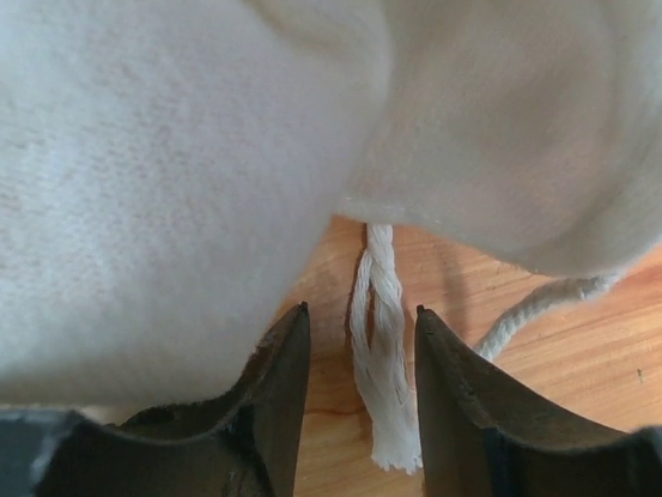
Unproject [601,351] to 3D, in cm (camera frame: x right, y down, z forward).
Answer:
(9.0, 3.4, 16.5)

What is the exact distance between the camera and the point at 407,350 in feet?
0.514

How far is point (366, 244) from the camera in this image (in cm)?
16.0

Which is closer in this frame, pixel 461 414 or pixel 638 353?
pixel 461 414

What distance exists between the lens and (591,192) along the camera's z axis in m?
0.067

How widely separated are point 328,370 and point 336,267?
1.21 inches

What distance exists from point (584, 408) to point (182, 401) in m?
0.138

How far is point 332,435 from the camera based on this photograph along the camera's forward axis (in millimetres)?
150

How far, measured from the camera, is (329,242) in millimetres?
159

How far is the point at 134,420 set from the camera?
0.072 metres

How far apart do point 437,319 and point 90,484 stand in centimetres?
10.6

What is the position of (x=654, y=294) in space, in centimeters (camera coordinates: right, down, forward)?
(11.2, 1.6, 17.1)

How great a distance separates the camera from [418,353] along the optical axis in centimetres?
12.8

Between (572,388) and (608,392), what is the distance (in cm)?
1.3

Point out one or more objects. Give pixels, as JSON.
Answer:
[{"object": "cream fabric", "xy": [90, 170]}, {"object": "frayed white cord", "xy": [380, 338]}]

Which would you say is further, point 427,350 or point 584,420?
point 427,350

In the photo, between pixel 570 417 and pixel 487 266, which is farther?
pixel 487 266

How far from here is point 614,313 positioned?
168mm
